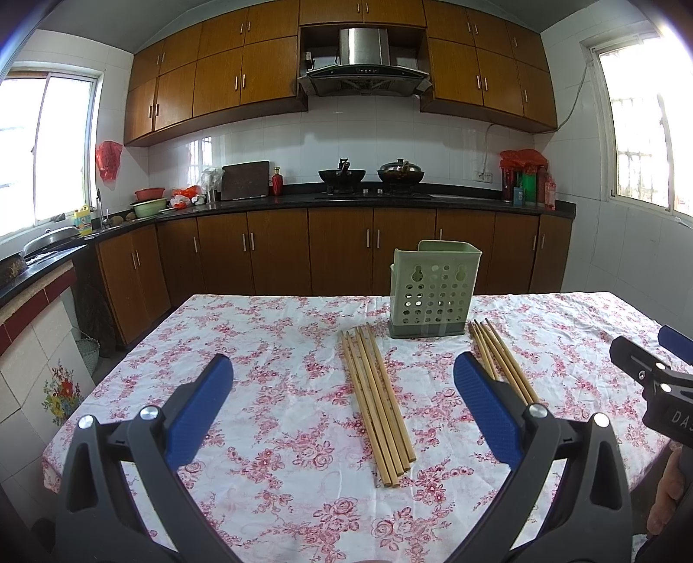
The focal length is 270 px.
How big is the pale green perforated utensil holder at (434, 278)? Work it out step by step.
Real size ≈ 15.1 cm
Opposite edges: (433, 336), (437, 240)
Size in pixels = √((437 - 433)² + (336 - 240)²) = 96 px
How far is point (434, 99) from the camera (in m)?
1.37
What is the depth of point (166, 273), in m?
1.62
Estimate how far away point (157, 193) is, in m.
1.75
